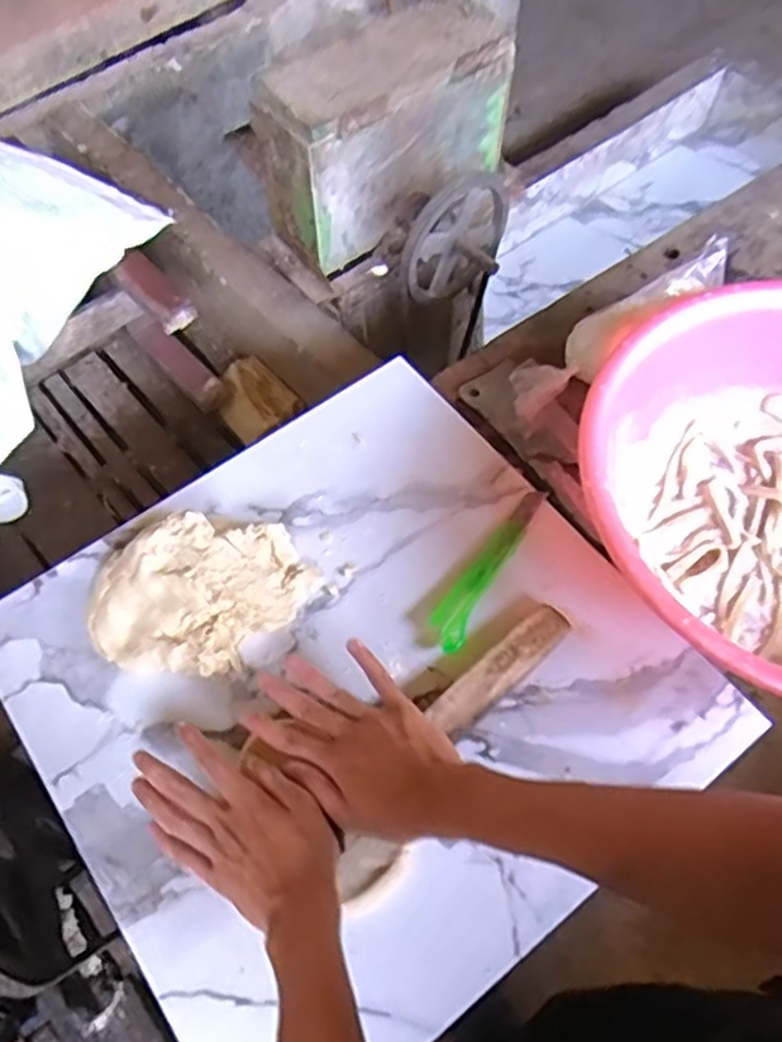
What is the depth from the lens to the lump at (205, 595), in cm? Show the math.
Edges: (91, 590), (320, 590)
Real span across the view ≈ 20.2 cm
Span in pixels = 320 - 91 = 229 px
Focal length ≈ 770 px
Depth = focal length * real span / span in pixels = 770 * 20.2 / 229 = 67.9 cm
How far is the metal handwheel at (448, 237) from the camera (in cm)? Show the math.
Edges: (455, 180), (455, 295)
Real span across the view ≈ 16.9 cm
Span in pixels = 295 - 180 = 115 px
Depth = focal length * real span / span in pixels = 770 * 16.9 / 115 = 113.2 cm
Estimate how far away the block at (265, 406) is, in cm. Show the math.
Edges: (228, 366), (284, 423)
Real span across the view ≈ 13.0 cm
Span in pixels = sqrt((284 - 228)^2 + (423 - 366)^2) = 80 px
Depth = focal length * real span / span in pixels = 770 * 13.0 / 80 = 125.1 cm
